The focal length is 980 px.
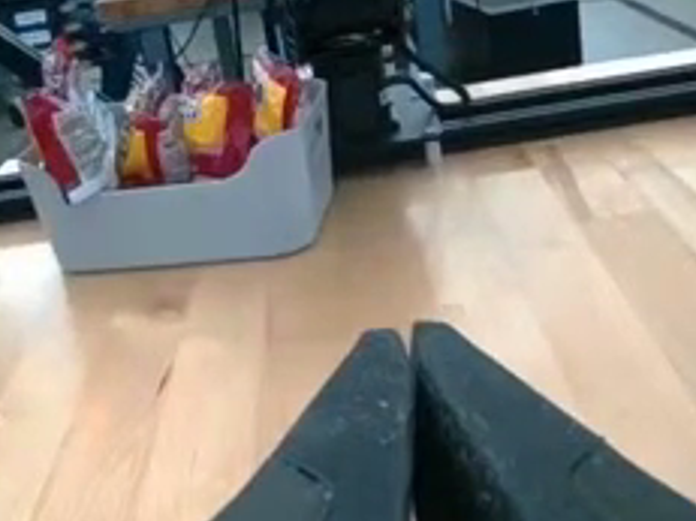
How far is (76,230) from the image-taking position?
61.8cm

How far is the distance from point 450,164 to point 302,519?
666 millimetres

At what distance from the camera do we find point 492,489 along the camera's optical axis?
72 millimetres

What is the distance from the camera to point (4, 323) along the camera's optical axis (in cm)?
58.3

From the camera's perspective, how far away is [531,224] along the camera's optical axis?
23.56 inches

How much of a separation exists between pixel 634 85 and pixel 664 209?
0.210m

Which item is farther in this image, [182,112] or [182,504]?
[182,112]

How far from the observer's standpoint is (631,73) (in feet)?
2.850

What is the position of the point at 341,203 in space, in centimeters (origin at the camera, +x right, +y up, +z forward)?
(-0.5, 4.0, 67.7)

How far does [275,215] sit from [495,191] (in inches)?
6.06

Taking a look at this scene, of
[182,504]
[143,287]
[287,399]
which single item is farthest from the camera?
[143,287]

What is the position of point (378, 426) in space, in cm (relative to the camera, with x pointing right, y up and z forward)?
(0.2, -1.4, 8.2)

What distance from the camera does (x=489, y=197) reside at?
649 mm

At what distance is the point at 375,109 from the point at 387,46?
0.049 metres

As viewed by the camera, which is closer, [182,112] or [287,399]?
[287,399]

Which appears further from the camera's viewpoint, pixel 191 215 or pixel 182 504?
pixel 191 215

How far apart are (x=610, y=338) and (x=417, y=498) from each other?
0.397 metres

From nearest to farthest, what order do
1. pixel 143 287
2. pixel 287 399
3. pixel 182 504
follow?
pixel 182 504 < pixel 287 399 < pixel 143 287

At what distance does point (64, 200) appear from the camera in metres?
0.611

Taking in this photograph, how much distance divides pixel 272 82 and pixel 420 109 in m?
0.192

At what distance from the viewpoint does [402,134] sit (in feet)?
2.419

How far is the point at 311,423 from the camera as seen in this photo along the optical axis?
0.273ft

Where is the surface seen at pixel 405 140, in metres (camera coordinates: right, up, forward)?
(0.042, 0.091, 0.736)
